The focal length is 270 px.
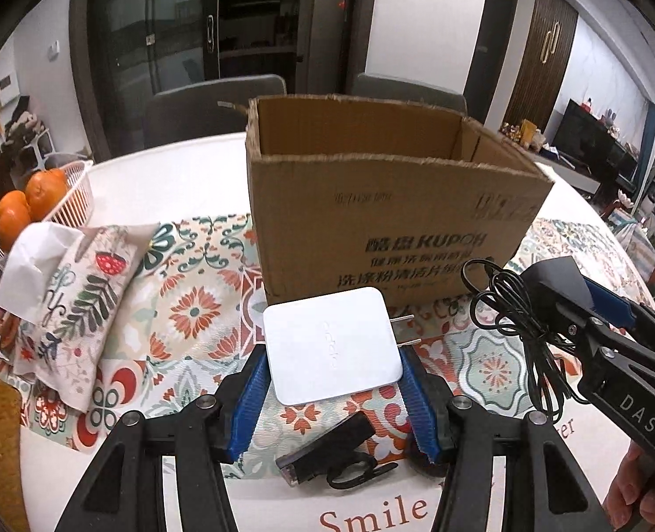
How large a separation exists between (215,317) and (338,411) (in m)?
0.135

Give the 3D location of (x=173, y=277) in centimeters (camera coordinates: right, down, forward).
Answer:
(-16.4, 1.0, 25.6)

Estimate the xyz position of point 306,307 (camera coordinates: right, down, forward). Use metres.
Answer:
(-0.009, 0.018, 0.115)

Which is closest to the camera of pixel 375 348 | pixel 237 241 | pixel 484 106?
pixel 375 348

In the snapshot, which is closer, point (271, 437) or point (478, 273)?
point (271, 437)

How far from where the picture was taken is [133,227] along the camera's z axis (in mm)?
245

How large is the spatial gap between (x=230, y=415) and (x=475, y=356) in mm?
230

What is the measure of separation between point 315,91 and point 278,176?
1547 millimetres

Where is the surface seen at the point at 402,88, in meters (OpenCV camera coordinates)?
(0.211, -0.517, 0.642)

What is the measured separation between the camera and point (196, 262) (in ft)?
0.888

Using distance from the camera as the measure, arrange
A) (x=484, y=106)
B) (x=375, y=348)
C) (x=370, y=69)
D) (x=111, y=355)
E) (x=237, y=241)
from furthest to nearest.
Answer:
(x=484, y=106) > (x=370, y=69) > (x=237, y=241) > (x=111, y=355) > (x=375, y=348)

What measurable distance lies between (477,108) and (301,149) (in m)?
3.187

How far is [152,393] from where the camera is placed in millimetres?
175

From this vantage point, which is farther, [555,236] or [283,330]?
[555,236]

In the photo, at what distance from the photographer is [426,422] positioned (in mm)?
67

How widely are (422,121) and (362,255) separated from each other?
0.607 ft

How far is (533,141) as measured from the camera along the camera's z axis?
1.844 meters

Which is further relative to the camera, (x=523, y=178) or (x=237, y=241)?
(x=237, y=241)

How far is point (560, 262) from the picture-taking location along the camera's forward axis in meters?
0.119

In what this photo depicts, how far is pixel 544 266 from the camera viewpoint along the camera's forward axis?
0.119 meters

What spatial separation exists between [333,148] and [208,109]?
1.490ft

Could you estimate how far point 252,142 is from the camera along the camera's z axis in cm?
13.0

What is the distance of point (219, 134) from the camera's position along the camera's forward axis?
0.546 m
